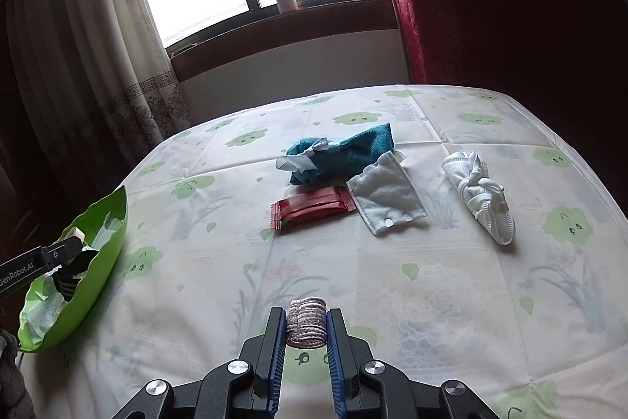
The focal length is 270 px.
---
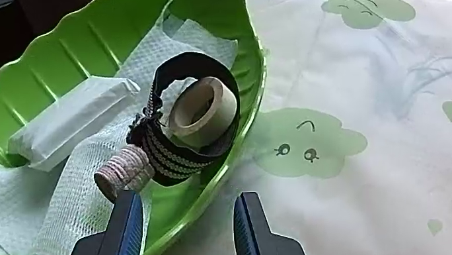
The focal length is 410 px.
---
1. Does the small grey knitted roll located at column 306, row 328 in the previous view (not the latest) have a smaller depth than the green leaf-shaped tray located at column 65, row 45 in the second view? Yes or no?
Yes
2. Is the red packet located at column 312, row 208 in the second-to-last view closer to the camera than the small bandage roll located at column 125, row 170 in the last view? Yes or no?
No
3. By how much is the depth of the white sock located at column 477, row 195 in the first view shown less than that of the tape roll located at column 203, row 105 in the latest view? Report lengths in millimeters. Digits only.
50
